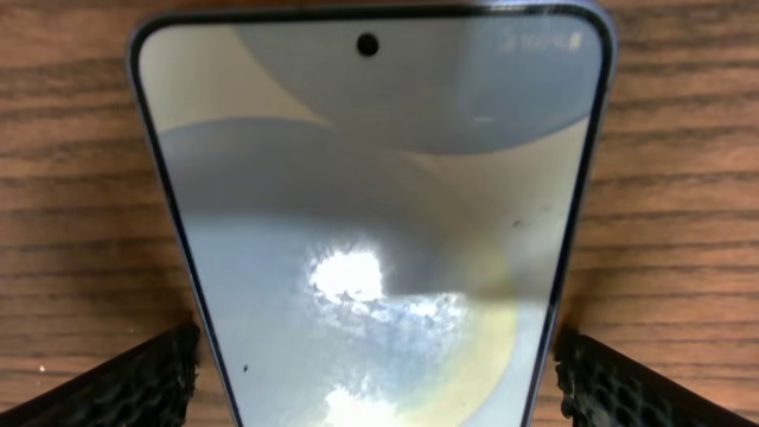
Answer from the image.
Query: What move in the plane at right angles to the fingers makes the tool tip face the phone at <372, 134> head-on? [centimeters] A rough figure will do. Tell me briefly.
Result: Approximately 0 cm to the left and 6 cm up.
